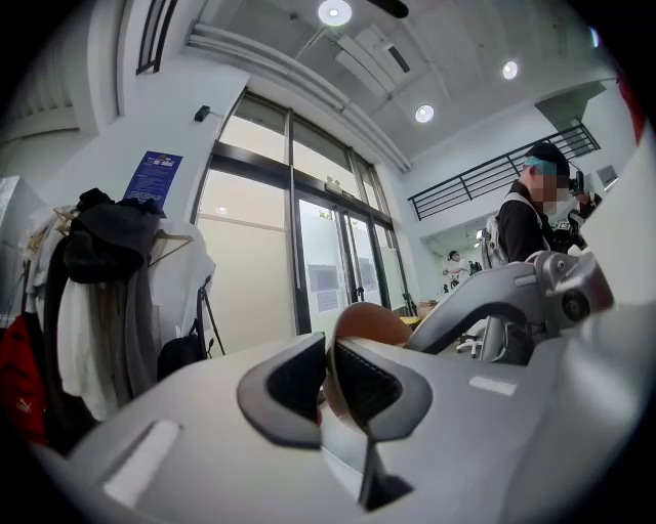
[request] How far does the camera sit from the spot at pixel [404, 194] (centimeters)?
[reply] 414.8 centimeters
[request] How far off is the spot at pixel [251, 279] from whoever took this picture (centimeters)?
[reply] 126.6 centimeters
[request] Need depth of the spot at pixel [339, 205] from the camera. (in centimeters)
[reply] 231.9 centimeters
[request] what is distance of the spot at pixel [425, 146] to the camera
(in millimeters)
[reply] 3768 millimeters
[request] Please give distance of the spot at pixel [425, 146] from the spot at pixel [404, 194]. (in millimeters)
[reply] 1917 millimeters
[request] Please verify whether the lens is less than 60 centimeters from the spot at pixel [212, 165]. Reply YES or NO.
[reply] NO
